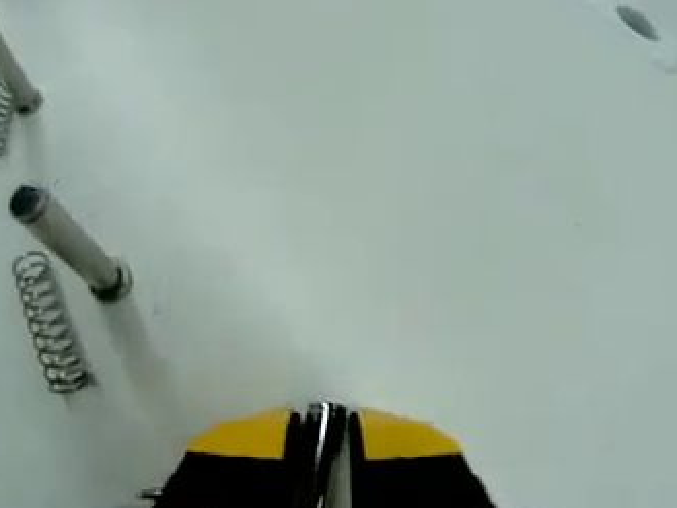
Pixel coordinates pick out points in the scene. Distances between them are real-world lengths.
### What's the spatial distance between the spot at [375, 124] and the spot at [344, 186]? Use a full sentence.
The distance separating the spot at [375, 124] and the spot at [344, 186] is roughly 0.034 metres.

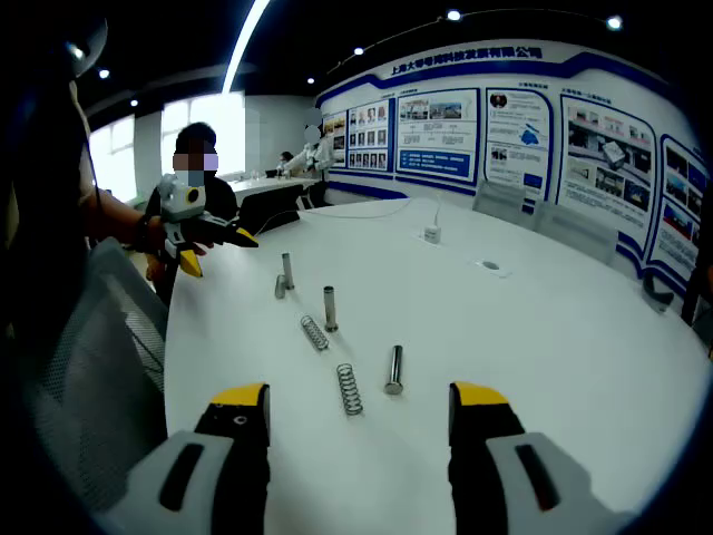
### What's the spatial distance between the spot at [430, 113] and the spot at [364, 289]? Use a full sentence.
The distance separating the spot at [430, 113] and the spot at [364, 289] is roughly 2.642 metres.

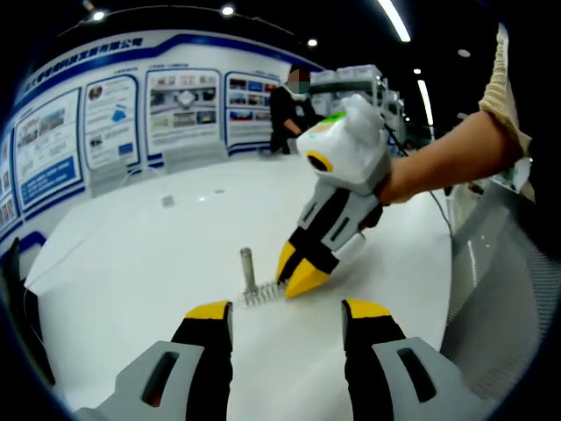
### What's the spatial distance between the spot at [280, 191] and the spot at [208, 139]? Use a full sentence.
The distance separating the spot at [280, 191] and the spot at [208, 139] is roughly 1.917 metres.

